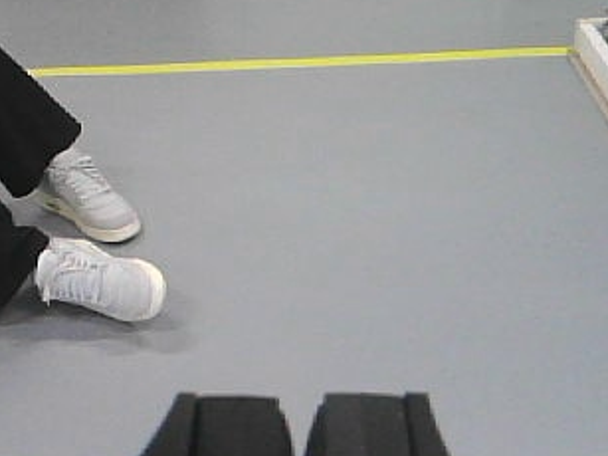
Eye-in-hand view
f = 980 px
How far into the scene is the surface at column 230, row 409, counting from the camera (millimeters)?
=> approx. 144mm
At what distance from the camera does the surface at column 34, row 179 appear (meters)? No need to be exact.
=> approx. 1.81m
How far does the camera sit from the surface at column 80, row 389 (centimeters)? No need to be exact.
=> approx. 148cm
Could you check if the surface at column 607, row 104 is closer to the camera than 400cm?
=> yes
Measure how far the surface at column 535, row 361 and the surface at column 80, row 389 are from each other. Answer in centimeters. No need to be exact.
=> approx. 69cm
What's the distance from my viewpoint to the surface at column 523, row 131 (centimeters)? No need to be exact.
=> approx. 210cm
